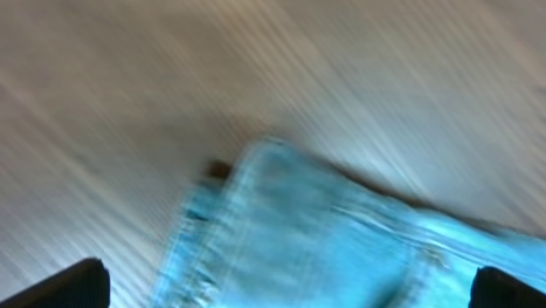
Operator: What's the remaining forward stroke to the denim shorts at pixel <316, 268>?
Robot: 130 mm in the pointing direction.
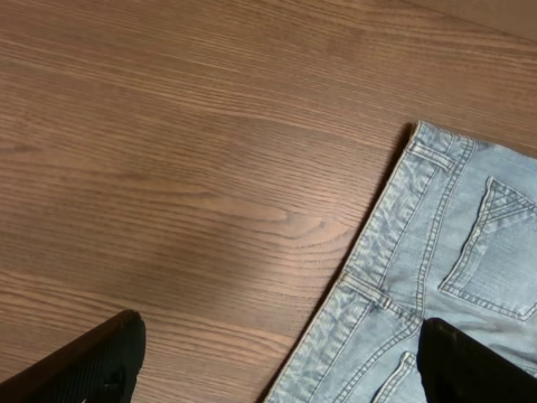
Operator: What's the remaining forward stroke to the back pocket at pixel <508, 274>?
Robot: 247 mm in the pointing direction.
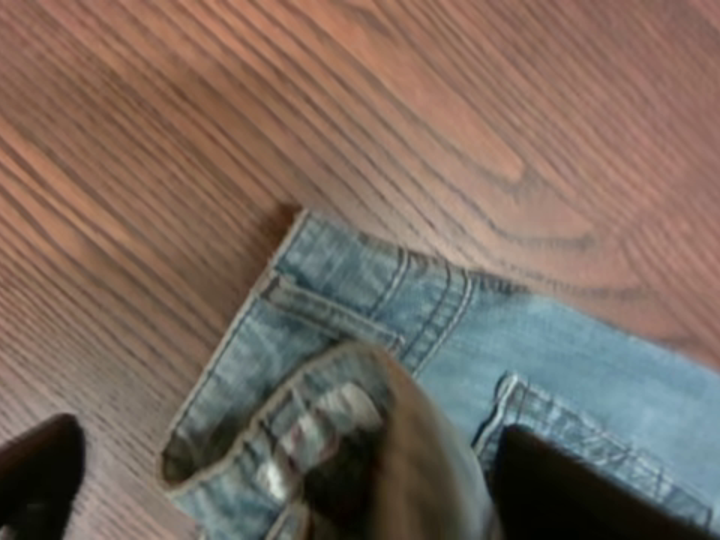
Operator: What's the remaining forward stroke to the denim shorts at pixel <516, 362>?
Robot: 86 mm in the pointing direction.
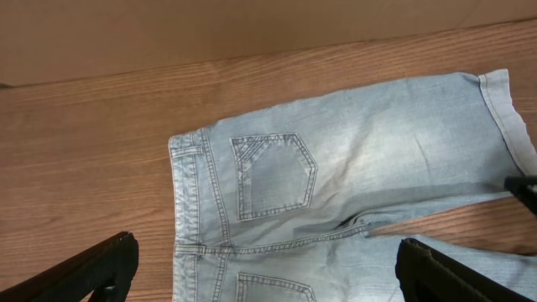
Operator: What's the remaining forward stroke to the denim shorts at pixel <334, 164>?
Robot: 306 mm in the pointing direction.
